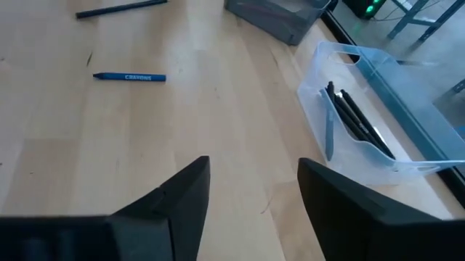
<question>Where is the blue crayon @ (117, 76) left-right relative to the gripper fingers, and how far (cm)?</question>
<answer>15.7 cm to the left</answer>
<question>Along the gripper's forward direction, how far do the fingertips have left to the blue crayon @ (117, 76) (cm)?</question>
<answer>21.0 cm</answer>
